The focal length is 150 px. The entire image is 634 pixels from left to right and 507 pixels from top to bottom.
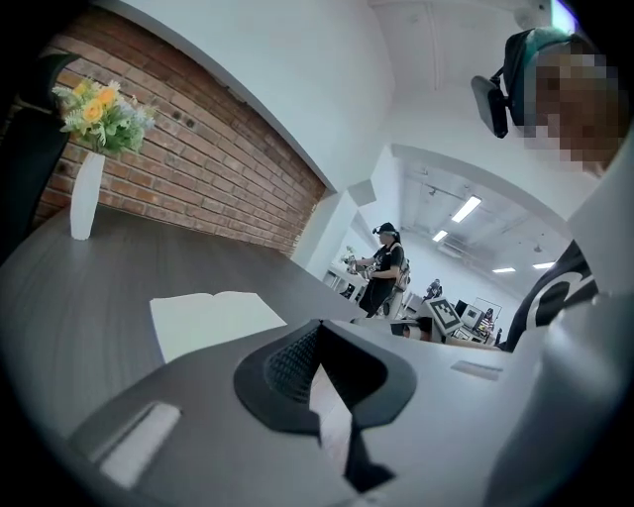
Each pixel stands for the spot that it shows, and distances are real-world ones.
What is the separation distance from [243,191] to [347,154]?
82.4 centimetres

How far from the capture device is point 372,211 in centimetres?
201.6

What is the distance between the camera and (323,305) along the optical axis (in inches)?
24.21

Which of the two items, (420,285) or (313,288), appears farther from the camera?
(420,285)

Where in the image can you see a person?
(381,268)

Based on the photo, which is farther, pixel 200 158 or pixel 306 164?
pixel 306 164

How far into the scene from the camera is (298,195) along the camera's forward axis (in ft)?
3.50

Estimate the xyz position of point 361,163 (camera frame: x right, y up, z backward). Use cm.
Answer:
(36.3, 75.6, -115.3)

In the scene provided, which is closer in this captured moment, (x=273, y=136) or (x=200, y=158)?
(x=200, y=158)

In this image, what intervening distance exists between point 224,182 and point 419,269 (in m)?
5.74

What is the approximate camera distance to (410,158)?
1.21 meters

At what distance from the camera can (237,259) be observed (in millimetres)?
592

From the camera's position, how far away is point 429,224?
420.9 centimetres

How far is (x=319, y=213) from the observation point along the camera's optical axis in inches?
49.66

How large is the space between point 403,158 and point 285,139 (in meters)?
1.23

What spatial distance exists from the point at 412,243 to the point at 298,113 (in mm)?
5515

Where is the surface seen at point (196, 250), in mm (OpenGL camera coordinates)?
(-454, 6, -467)

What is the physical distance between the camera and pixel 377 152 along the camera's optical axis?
1.09 metres

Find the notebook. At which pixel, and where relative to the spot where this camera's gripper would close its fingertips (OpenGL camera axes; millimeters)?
[213,318], offset (-223, -83, -144)
